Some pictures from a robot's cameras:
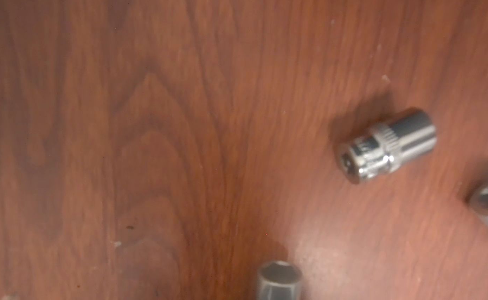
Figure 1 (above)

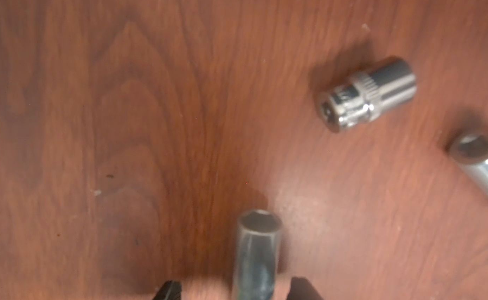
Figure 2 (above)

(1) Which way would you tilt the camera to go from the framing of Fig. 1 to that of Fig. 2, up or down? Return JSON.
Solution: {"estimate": "down"}
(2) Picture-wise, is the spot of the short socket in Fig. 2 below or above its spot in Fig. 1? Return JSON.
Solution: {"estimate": "above"}
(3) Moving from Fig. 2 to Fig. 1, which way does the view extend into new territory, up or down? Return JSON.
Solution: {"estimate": "up"}
